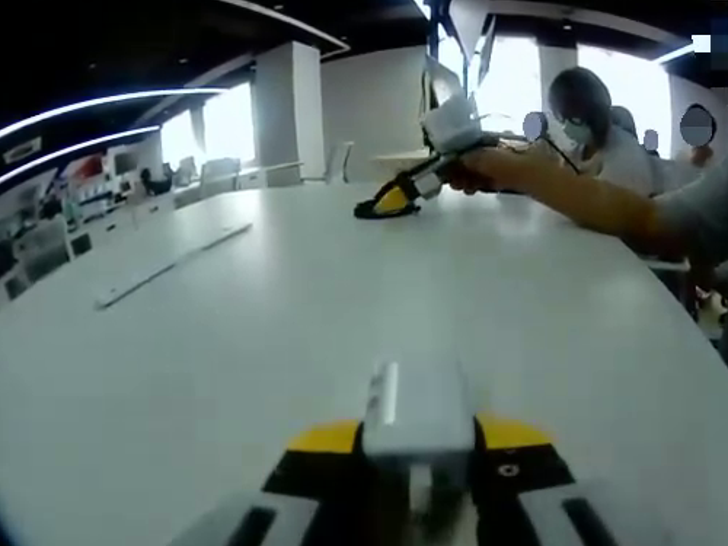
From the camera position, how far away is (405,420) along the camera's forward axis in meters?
0.092

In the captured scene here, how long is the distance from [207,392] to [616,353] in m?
0.245

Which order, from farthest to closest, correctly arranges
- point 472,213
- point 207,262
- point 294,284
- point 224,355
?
1. point 472,213
2. point 207,262
3. point 294,284
4. point 224,355

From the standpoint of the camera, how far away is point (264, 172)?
3165 mm

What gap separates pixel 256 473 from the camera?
105mm

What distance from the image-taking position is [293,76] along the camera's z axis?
3683mm

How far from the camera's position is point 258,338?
201 millimetres

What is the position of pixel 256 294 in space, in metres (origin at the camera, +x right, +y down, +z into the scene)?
(-0.097, 0.019, 0.266)

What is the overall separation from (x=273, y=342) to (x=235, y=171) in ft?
9.451

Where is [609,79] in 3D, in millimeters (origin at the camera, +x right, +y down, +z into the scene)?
(3510, -3017, 2787)

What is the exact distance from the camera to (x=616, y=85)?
9.057 feet

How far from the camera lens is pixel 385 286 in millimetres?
253

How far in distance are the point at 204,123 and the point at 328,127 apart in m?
2.870

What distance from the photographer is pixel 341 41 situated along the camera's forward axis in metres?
4.001

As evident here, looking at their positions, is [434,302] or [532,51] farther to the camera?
[532,51]

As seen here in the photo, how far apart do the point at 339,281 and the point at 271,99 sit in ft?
15.450

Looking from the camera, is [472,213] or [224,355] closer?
[224,355]

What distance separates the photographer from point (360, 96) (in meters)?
4.680

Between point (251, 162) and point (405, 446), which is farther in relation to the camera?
point (251, 162)

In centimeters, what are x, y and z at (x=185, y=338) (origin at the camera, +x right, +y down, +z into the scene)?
(-14.1, 4.9, 20.8)

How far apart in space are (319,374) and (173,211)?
3.318 feet

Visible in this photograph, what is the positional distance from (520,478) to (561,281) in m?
0.212

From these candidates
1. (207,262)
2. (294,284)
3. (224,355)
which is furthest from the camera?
(207,262)
